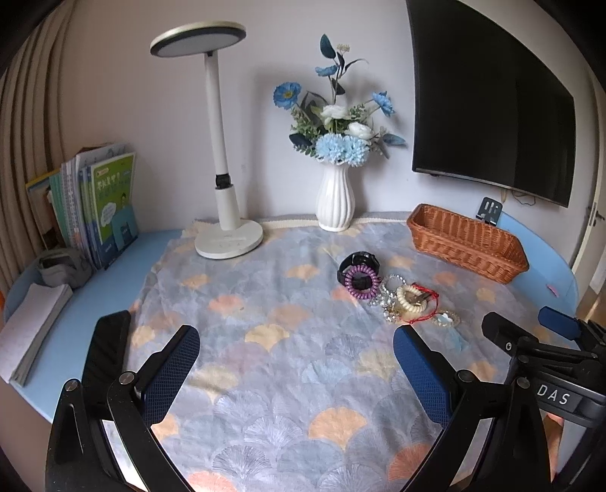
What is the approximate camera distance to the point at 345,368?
25.0cm

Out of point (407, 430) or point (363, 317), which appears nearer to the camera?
point (407, 430)

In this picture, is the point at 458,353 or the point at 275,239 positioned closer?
the point at 458,353

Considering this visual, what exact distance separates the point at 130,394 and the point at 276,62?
61.0 cm

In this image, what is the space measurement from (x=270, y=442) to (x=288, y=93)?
55.8cm

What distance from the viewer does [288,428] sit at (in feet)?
0.618

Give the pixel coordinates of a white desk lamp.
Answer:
[227,235]

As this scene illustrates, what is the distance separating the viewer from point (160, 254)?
0.484m

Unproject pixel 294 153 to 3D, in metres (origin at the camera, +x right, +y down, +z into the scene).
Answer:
(-0.007, -0.256, 0.530)

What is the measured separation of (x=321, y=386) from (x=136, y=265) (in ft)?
1.556

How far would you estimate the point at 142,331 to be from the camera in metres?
0.288

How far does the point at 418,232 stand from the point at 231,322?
37.2 cm

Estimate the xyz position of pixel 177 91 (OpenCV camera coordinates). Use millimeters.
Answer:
(-302, -418, 416)

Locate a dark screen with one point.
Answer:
[492, 106]

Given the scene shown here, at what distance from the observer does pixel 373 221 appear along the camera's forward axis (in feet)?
1.874

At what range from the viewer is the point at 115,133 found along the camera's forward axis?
0.442m

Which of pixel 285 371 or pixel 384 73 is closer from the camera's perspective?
pixel 285 371

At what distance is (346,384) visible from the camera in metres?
0.231

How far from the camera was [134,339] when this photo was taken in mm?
273
